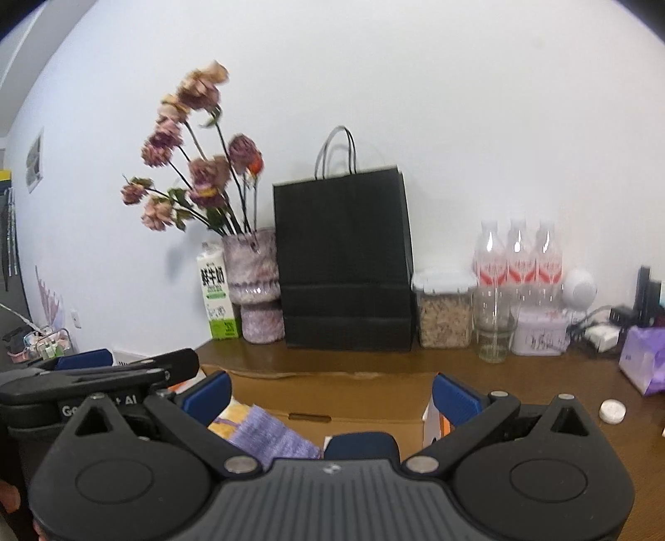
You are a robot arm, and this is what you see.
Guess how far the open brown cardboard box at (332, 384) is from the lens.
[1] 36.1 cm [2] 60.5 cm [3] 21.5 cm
1
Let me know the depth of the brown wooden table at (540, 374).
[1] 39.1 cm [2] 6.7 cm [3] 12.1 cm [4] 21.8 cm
1
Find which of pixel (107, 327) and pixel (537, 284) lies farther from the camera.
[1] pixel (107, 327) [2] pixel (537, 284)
1
